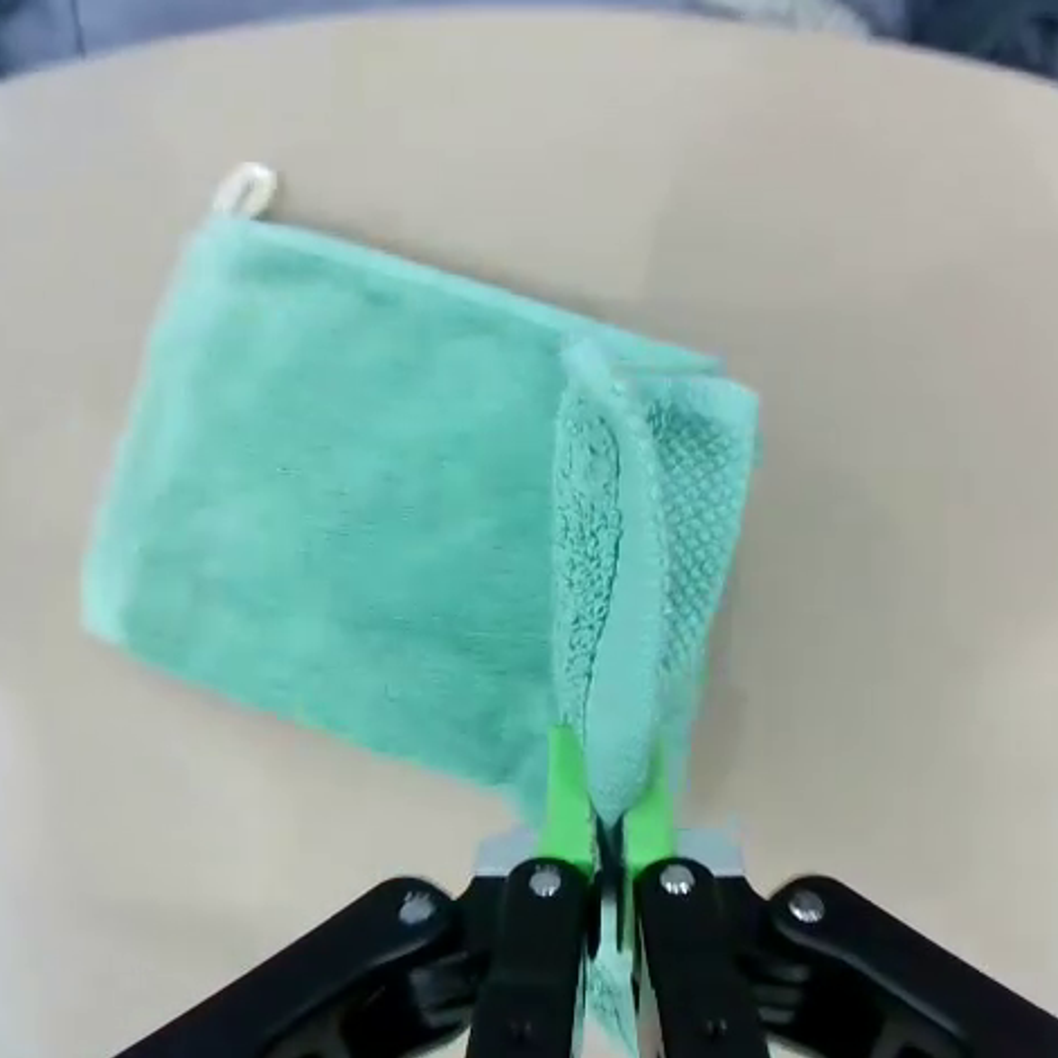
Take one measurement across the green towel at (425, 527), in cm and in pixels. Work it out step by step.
True size ~ 17.2 cm
Edge pixels: (356, 742), (503, 290)
Apparent size = sqrt((503 - 356)**2 + (742 - 290)**2) = 475 px
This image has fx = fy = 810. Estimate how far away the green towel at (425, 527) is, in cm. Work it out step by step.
Depth = focal length * true size / apparent size = 810 * 17.2 / 475 = 29.3 cm
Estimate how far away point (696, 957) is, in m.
0.088
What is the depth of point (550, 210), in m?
0.266
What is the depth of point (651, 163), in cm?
26.2
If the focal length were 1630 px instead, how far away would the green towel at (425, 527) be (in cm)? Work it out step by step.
Depth = focal length * true size / apparent size = 1630 * 17.2 / 475 = 59.0 cm
